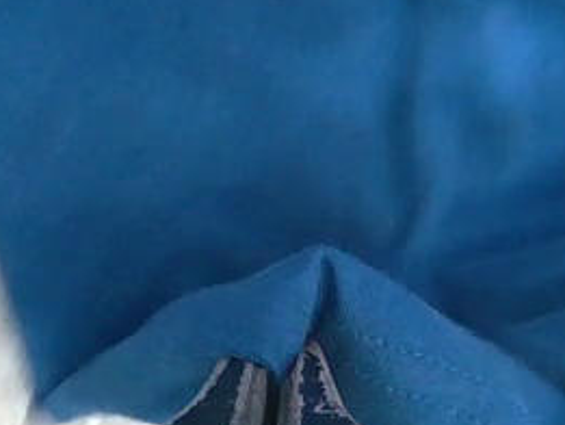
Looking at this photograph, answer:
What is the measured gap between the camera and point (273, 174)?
21.2 centimetres

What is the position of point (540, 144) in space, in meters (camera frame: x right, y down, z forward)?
(0.076, -0.020, 0.248)

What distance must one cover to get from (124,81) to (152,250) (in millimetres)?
40

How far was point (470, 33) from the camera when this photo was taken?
0.737 ft

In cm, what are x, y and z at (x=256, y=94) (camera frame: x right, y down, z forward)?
(-0.6, -2.8, 20.3)

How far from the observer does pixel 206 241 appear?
208 mm

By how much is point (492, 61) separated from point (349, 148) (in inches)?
1.88

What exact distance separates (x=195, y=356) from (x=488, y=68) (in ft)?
0.38

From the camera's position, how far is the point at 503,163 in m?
0.24

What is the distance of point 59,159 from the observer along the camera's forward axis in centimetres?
18.6

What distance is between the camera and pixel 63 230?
0.19 meters

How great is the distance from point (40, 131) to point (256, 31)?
0.177 ft

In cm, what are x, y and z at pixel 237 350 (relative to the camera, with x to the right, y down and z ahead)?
(-0.7, 2.3, 14.0)

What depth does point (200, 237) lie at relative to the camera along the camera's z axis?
0.21m

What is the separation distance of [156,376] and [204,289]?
0.095 ft

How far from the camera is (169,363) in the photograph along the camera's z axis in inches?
7.00

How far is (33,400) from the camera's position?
0.21m

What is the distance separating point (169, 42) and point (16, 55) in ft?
0.11
